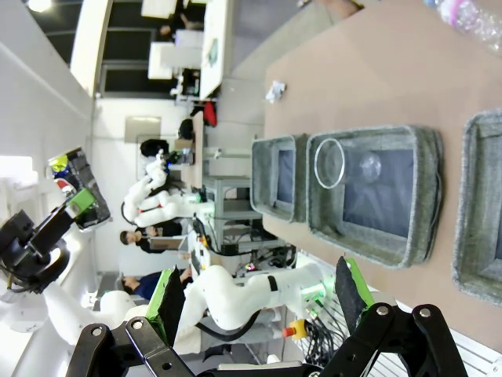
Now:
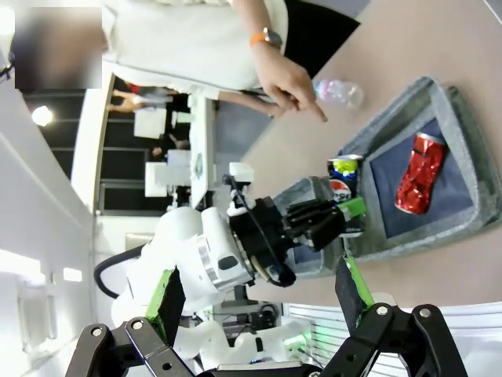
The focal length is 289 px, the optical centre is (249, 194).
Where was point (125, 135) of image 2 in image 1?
[132, 15]
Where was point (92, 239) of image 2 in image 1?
[90, 123]
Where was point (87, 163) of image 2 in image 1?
[88, 45]
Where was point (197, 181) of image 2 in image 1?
[209, 69]
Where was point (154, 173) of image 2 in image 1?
[160, 55]
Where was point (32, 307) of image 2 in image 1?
[23, 209]
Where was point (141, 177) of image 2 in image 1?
[146, 58]
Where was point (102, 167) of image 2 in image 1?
[105, 48]
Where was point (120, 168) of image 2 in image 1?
[124, 49]
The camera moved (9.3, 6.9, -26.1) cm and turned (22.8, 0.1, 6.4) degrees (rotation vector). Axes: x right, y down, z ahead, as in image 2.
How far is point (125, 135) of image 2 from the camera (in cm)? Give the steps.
Match in image 1: (132, 15)
Lens distortion: too large to triangulate
Depth ~ 664.2 cm
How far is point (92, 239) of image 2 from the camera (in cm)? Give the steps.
Match in image 1: (90, 123)
Lens distortion: too large to triangulate
Depth ~ 552.8 cm
